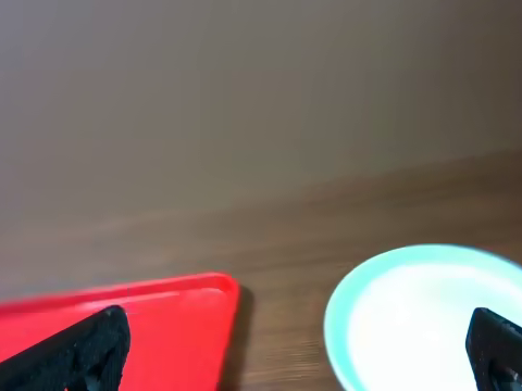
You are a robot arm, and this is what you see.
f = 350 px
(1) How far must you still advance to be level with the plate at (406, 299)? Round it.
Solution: about 0.19 m
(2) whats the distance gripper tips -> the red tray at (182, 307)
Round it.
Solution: about 0.34 m
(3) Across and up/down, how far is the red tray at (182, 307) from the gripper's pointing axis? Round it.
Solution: left 0.13 m, down 0.21 m
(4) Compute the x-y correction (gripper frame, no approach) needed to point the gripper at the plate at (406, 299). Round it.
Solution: right 0.10 m, down 0.16 m
